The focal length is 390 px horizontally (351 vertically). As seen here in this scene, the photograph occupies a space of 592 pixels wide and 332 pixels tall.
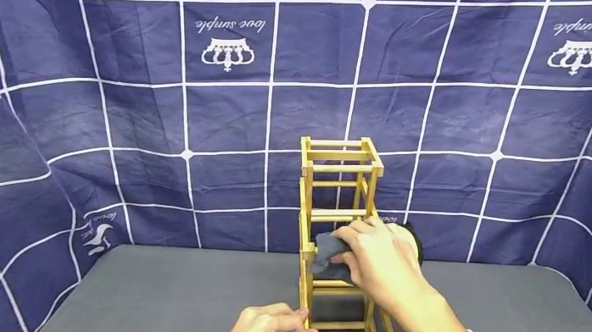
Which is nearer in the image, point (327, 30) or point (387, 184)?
point (327, 30)

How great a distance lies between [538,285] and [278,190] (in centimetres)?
58.4

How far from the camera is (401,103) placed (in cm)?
71.5

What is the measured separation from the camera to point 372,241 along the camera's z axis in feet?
1.643

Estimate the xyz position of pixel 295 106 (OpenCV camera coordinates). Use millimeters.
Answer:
(-1, -123, 717)

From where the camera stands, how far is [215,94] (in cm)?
69.9

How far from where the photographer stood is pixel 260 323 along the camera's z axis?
1.667 ft

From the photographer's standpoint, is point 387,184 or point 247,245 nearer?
point 387,184

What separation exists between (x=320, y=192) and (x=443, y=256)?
33.3 centimetres

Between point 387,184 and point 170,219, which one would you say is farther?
point 170,219

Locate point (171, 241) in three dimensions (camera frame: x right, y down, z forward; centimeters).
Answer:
(-28.4, 18.9, 92.4)

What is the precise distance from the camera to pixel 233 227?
885mm

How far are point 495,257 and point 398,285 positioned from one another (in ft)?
1.686

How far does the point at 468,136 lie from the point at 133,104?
0.633m

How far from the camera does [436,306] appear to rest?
0.453m

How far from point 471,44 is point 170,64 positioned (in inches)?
20.70

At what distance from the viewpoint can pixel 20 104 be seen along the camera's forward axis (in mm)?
645

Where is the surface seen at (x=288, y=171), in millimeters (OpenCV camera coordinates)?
(-16, 12, 814)

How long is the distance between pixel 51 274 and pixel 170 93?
1.390 ft

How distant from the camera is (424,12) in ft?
2.048

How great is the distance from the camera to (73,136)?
0.729m

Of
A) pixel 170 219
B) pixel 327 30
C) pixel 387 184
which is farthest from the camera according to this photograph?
pixel 170 219

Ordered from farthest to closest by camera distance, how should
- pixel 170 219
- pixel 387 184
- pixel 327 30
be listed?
1. pixel 170 219
2. pixel 387 184
3. pixel 327 30
